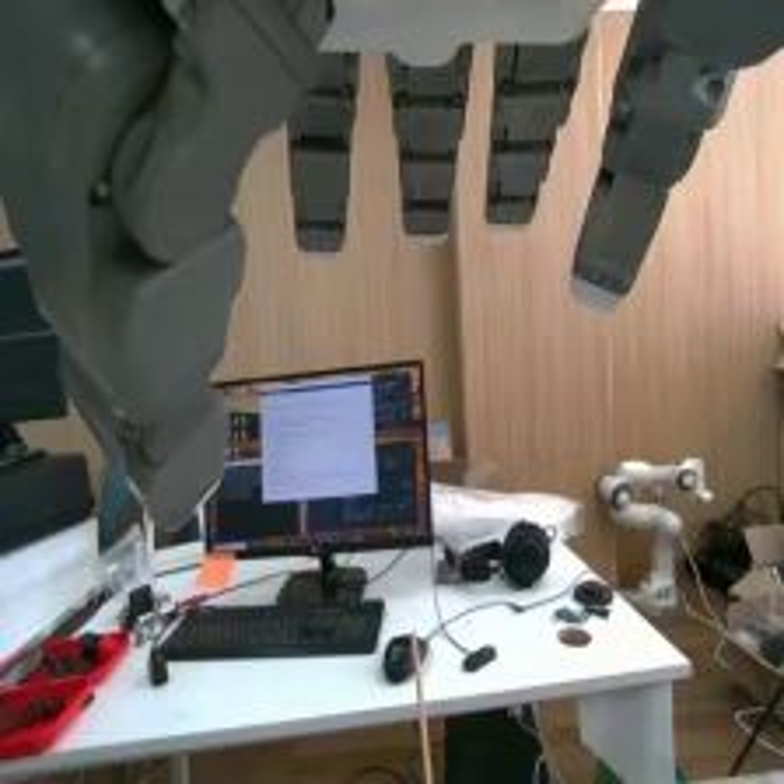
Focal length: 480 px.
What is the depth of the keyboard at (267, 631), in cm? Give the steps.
Real size: about 43.2 cm
Opposite edges: (172, 634), (379, 629)
Apparent size = sqrt((379 - 172)^2 + (634 - 629)^2) = 207 px
Depth = focal length * real size / apparent size = 480 * 43.2 / 207 = 100.2 cm
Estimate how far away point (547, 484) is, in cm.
275.2
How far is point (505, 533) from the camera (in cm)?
118.6
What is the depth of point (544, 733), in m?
1.742
